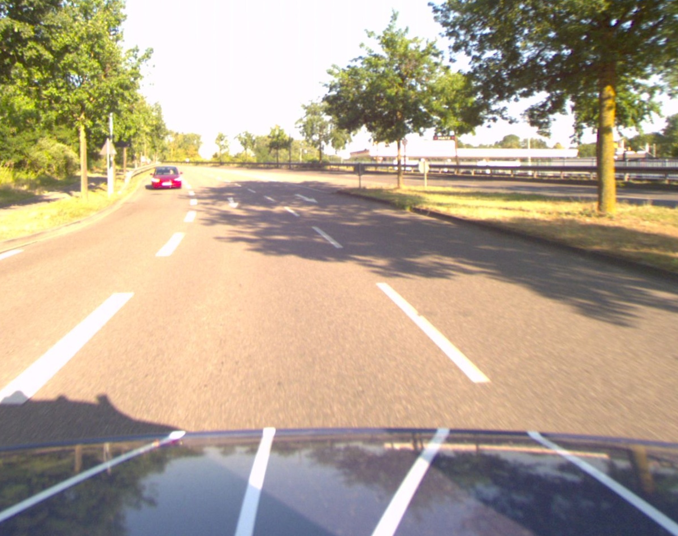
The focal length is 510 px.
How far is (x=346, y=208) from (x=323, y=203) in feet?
7.54

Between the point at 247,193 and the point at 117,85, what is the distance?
9708 millimetres

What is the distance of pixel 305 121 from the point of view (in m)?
56.3

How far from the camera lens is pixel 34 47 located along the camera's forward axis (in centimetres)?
1009

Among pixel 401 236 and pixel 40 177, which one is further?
pixel 40 177

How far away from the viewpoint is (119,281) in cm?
783

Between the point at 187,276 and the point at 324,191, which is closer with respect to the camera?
the point at 187,276

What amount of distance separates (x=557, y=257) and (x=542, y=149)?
71754mm

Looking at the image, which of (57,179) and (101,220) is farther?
(57,179)

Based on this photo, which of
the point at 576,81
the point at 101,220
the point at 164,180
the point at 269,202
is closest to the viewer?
the point at 576,81

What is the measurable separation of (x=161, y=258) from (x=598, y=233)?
830cm

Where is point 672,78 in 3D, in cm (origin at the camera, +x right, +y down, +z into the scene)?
(550, -322, 899)

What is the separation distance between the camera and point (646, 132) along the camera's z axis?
87.1 feet

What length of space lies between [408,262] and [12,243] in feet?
28.9

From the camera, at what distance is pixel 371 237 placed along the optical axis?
11.6 metres

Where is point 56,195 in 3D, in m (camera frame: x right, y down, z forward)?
(-14.42, -3.53, 24.26)

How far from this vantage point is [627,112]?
24665mm

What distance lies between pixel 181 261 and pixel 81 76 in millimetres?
12362

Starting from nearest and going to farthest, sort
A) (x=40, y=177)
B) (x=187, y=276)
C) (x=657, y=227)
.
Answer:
(x=187, y=276)
(x=657, y=227)
(x=40, y=177)

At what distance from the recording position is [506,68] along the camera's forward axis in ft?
43.5

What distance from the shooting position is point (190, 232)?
13.2 m

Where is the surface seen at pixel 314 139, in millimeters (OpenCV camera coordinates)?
(-3136, -15562, 61233)

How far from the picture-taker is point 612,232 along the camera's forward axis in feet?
35.0
